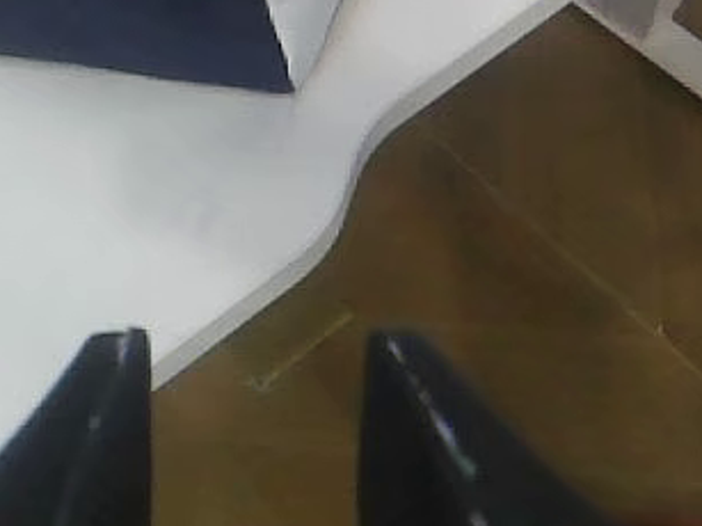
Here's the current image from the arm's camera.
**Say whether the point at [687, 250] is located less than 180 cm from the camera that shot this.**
yes

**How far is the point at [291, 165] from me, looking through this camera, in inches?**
roughly 15.2 in

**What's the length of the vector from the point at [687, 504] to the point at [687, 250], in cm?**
roughly 25.9 cm

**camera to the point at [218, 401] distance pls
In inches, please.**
roughly 44.4 in

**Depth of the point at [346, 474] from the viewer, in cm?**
roughly 109.9 cm

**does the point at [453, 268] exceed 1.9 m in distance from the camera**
no

